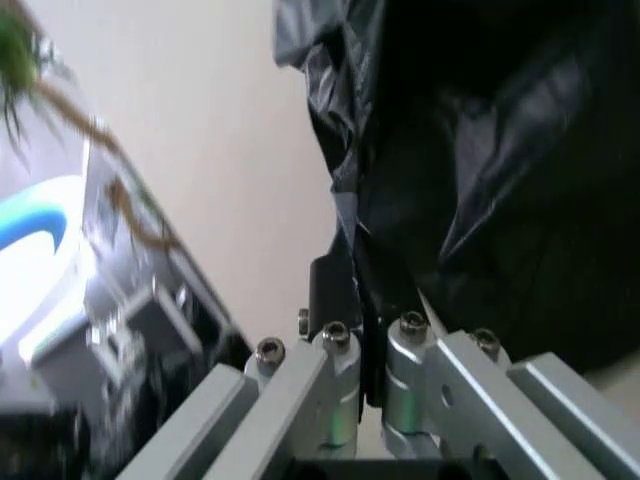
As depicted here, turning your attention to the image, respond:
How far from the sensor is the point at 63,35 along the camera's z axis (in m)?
0.633

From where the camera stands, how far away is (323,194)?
0.464 metres
